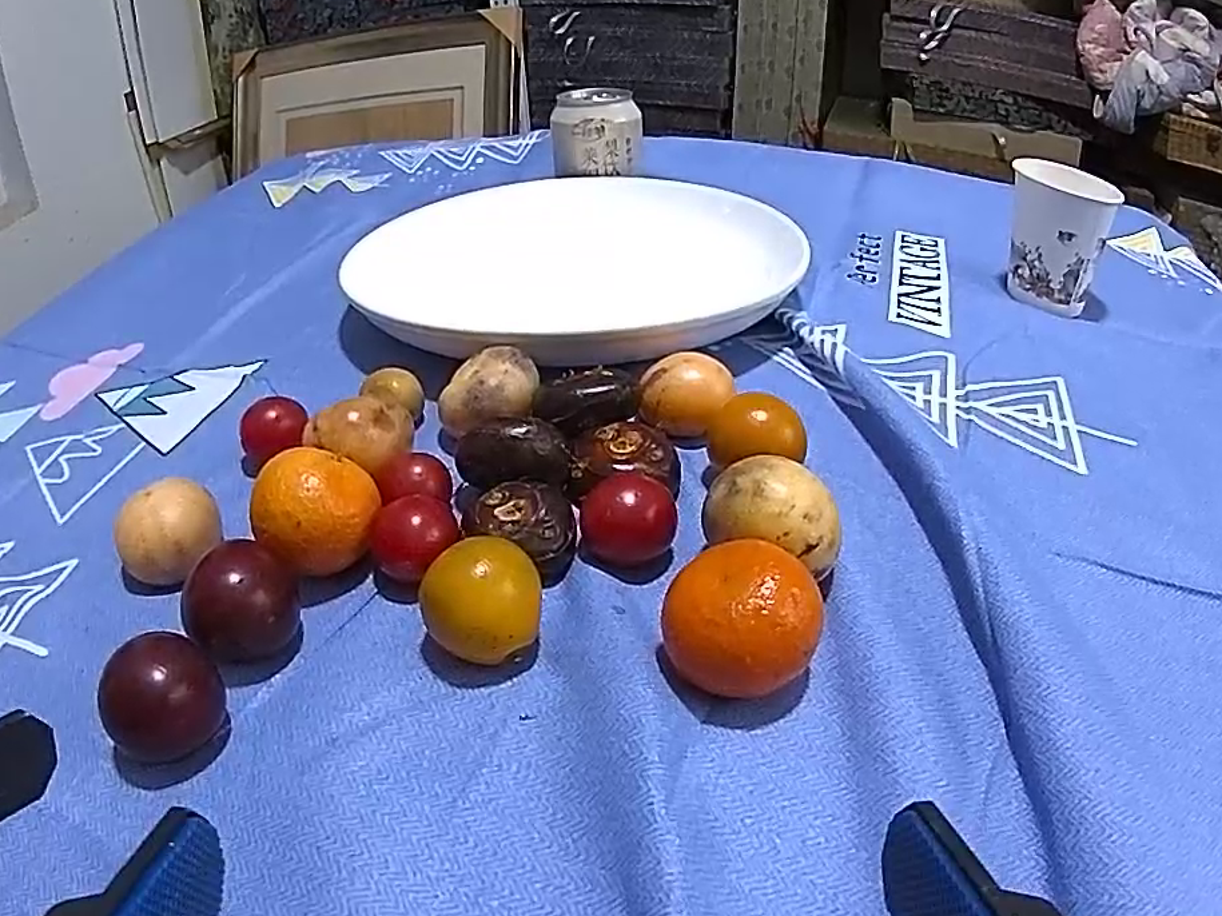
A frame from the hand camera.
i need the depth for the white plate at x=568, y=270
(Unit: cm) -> About 45.7 cm
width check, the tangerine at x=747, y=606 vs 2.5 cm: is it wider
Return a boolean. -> True
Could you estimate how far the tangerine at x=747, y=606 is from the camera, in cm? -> About 21.5 cm
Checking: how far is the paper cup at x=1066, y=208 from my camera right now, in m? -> About 0.359 m
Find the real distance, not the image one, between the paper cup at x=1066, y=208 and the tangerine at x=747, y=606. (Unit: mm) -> About 349 mm
